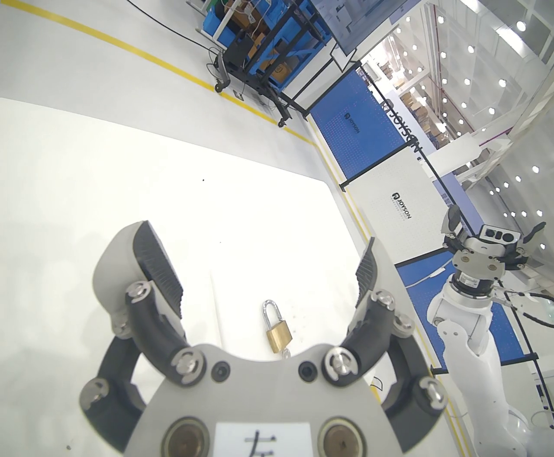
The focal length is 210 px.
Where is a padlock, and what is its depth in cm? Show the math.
Position in the image: (279, 337)
Edges: (265, 301), (284, 348)
Span in the image = sqrt((284 - 265)**2 + (348 - 301)**2) = 51 px
Physical span ~ 7.8 cm
Depth = focal length * physical span / span in the image = 210 * 7.8 / 51 = 32.1 cm
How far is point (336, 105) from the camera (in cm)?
327.2
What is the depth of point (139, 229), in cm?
9.3
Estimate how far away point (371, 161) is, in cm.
300.2
